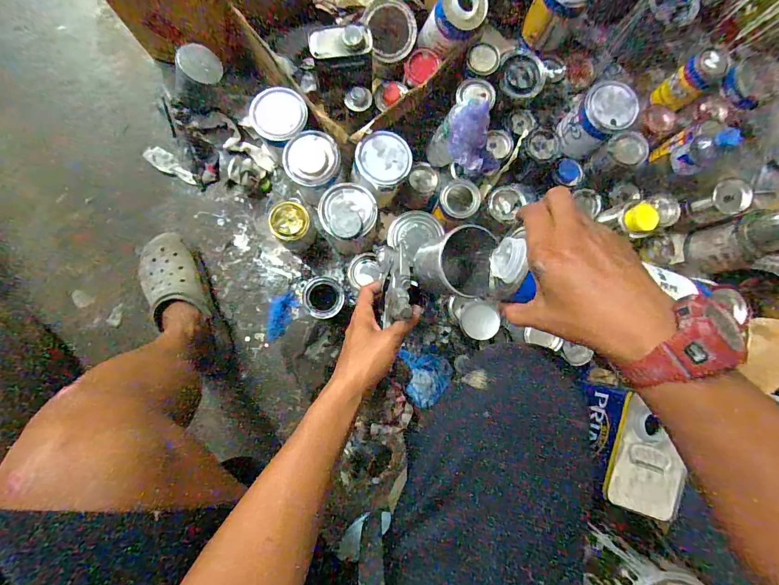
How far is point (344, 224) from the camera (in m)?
0.674
